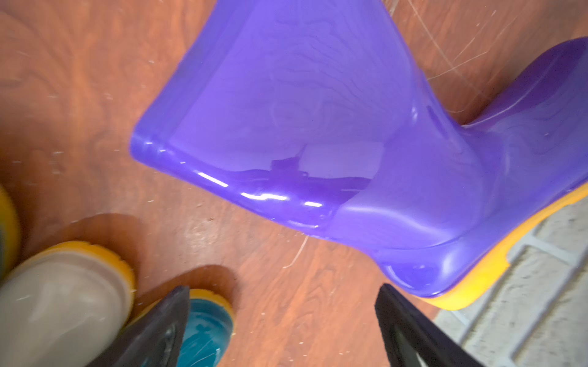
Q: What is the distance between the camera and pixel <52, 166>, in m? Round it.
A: 0.14 m
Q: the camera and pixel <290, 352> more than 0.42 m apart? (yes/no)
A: no
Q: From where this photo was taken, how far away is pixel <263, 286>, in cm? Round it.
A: 22 cm
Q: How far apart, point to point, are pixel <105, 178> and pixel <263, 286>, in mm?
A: 165 mm
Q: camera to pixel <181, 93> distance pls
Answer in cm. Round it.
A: 14 cm
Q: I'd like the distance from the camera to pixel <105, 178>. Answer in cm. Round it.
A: 15 cm
